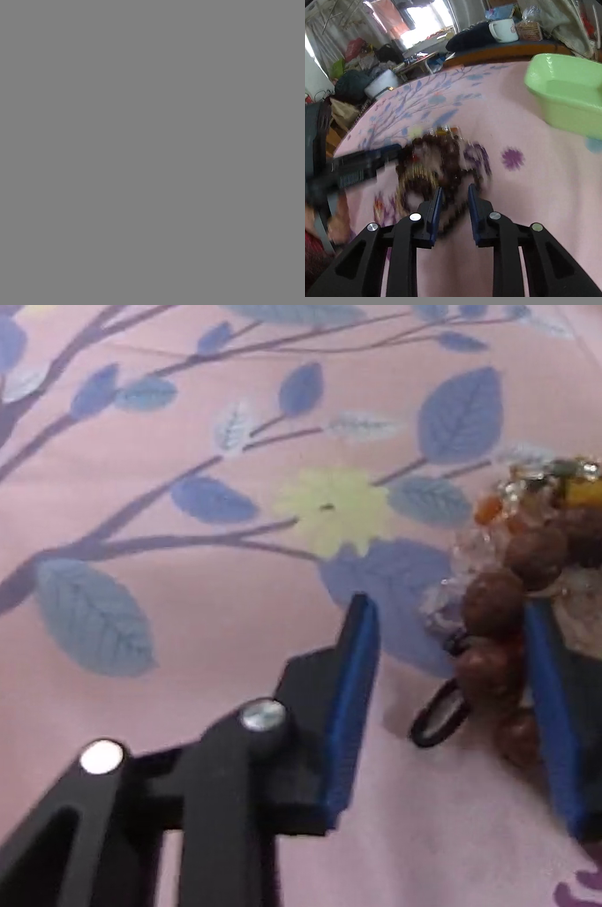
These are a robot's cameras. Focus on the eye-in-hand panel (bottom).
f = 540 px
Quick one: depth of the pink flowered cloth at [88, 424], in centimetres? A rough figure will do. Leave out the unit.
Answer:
17
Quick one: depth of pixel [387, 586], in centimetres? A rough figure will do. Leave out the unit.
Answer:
14
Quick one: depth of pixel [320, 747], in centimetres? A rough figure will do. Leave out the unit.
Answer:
8
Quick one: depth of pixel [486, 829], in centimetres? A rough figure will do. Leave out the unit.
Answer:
12
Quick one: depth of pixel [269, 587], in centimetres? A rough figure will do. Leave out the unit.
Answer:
15
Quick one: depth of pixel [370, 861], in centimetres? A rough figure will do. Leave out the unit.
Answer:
12
